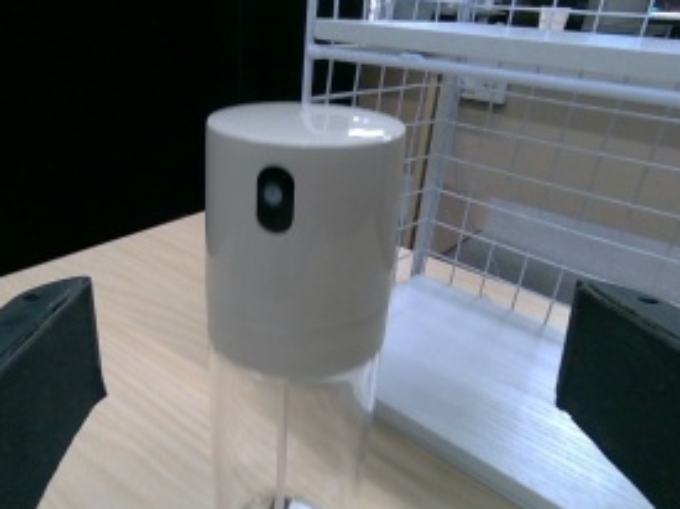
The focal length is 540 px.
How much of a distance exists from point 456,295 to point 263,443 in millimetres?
276

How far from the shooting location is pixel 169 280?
426 millimetres

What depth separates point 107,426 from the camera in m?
0.277

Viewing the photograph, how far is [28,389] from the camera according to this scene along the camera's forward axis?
6.8cm

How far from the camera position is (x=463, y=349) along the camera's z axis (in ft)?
1.195

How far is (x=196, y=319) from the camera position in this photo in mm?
379

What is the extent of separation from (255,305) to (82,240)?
1.400 metres

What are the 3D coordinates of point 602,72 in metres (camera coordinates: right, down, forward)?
(0.086, -0.060, 0.189)

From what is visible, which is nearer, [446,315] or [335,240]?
[335,240]

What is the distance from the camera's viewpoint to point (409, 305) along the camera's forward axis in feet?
1.342

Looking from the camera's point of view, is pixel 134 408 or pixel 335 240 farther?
pixel 134 408

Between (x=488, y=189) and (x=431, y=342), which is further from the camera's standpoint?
(x=488, y=189)

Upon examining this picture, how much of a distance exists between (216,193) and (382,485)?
7.34 inches

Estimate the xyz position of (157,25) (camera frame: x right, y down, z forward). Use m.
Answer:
(-0.475, -0.594, 1.356)

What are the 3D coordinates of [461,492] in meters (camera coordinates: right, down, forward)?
(0.059, 0.117, 0.269)

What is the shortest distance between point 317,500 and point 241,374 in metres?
0.058

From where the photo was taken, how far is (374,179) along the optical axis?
5.53 inches

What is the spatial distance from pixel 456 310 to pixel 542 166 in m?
1.222

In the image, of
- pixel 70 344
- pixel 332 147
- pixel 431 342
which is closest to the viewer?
pixel 70 344

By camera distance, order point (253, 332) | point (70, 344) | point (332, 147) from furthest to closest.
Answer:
point (253, 332) → point (332, 147) → point (70, 344)

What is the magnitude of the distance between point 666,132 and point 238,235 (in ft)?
4.950

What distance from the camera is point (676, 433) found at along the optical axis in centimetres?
8.0

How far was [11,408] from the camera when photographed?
64 mm
